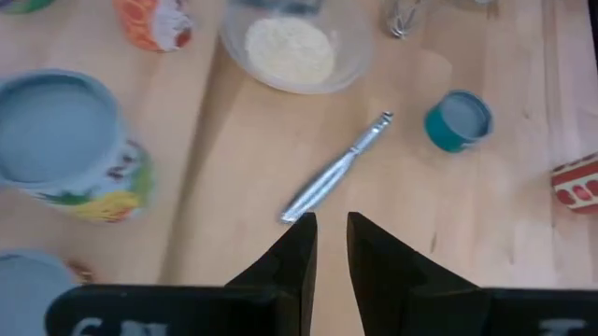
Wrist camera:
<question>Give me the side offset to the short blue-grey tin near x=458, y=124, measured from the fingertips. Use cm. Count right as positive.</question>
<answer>+16.1</answer>
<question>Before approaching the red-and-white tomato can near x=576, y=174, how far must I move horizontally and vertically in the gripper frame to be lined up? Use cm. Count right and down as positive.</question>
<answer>(+29.7, +6.2)</answer>
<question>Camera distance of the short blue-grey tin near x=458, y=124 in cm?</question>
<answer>33.1</answer>
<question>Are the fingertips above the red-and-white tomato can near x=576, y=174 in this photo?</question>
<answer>no</answer>
